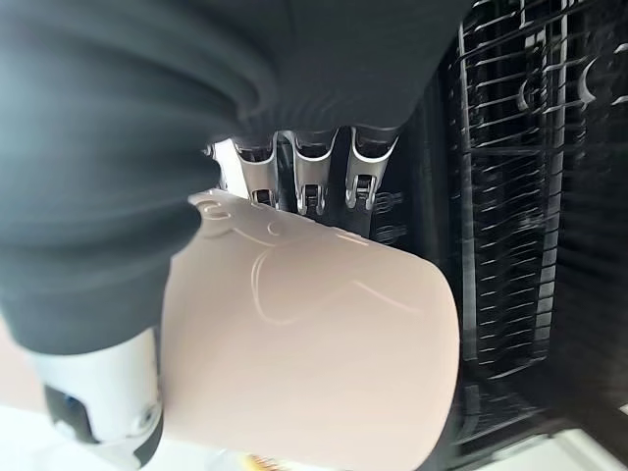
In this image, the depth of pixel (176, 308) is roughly 86 millimeters.
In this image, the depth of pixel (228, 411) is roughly 84 millimeters.
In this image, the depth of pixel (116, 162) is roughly 44 millimeters.
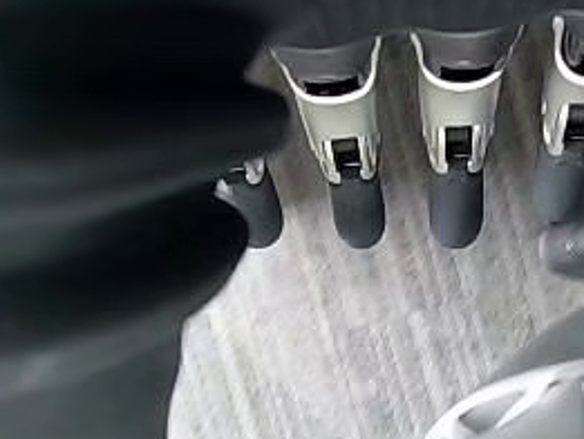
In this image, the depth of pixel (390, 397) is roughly 689 millimeters.
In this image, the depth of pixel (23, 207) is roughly 63 millimeters.
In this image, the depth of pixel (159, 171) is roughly 72 millimeters.
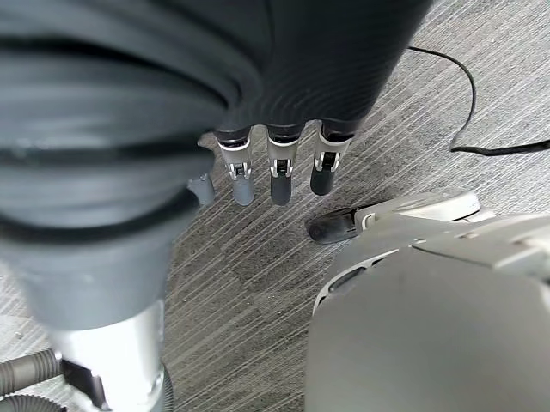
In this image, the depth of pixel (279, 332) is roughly 665 millimeters.
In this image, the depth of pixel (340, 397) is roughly 104 millimeters.
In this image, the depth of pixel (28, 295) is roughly 52 millimeters.
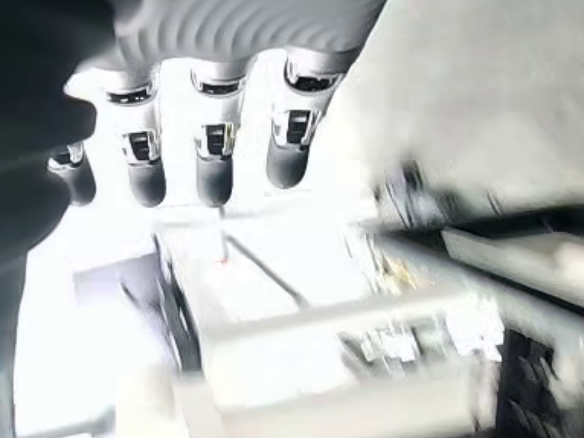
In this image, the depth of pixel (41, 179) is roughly 51 millimeters.
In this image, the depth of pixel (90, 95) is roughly 149 millimeters.
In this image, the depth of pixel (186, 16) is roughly 71 millimeters.
